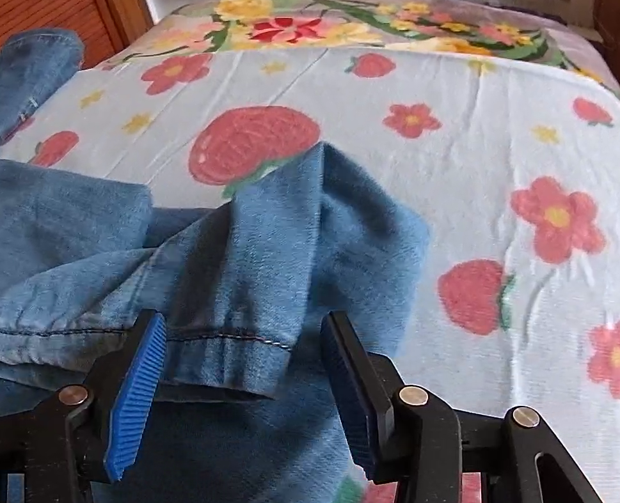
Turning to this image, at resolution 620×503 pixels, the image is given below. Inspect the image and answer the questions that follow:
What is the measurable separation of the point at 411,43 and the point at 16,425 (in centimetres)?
113.3

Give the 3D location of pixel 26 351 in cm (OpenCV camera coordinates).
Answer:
(-11.1, 4.3, 13.2)

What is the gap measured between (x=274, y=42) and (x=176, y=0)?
130.5 centimetres

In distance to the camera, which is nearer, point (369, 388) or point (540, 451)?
point (540, 451)

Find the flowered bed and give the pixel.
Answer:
(470,169)

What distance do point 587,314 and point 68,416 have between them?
24.1 cm

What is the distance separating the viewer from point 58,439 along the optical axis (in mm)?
61

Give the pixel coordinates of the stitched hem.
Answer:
(221, 351)

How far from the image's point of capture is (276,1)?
1.24m

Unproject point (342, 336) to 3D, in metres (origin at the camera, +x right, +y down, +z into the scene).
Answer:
(0.009, 0.023, 0.109)

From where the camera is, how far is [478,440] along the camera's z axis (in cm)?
7.7

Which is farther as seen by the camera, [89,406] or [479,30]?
[479,30]

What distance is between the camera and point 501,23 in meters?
1.05

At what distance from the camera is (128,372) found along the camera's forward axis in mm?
86

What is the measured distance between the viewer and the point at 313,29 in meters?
1.06

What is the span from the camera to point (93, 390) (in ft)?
0.26

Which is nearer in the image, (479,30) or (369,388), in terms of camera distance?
(369,388)

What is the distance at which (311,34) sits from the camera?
1043mm
